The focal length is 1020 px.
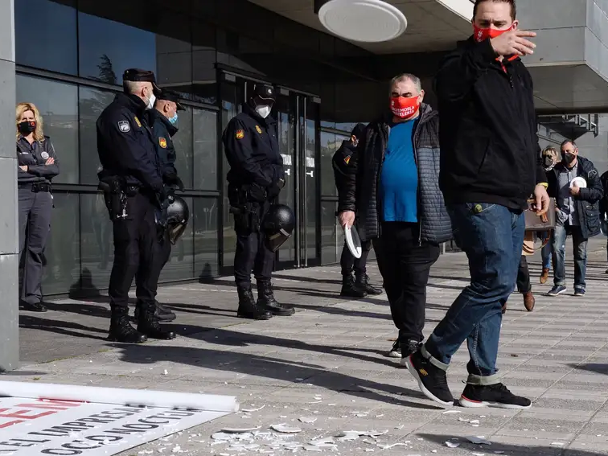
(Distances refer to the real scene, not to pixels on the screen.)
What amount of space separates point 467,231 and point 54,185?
22.4 feet

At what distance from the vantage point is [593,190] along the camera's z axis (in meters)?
12.4

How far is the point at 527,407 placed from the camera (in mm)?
5239

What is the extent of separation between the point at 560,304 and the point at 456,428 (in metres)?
6.67

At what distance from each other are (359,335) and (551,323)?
2003 millimetres

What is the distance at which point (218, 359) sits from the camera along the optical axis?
6948 mm

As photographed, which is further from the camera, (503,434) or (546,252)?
(546,252)

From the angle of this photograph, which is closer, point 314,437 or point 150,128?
point 314,437

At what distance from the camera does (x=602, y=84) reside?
22.5 meters

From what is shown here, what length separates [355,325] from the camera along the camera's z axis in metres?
8.97

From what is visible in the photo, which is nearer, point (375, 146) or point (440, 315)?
point (375, 146)

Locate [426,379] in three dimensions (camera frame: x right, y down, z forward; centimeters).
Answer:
(63, 78, 528)

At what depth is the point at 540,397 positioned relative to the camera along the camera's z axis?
5546 mm

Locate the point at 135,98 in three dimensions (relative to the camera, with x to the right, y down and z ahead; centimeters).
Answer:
(-127, -98, 773)

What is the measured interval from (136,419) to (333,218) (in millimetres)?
12952

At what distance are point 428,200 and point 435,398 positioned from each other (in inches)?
61.4

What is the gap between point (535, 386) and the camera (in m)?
5.90

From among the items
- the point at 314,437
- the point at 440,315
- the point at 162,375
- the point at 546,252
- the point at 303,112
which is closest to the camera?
the point at 314,437

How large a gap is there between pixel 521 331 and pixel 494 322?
339 cm

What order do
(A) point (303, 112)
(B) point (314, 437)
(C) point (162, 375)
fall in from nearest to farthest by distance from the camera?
(B) point (314, 437) < (C) point (162, 375) < (A) point (303, 112)

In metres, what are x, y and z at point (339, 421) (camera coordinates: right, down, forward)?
(0.17, 0.93, 4.94)

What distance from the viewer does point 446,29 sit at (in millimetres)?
16836

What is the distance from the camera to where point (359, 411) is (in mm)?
5173
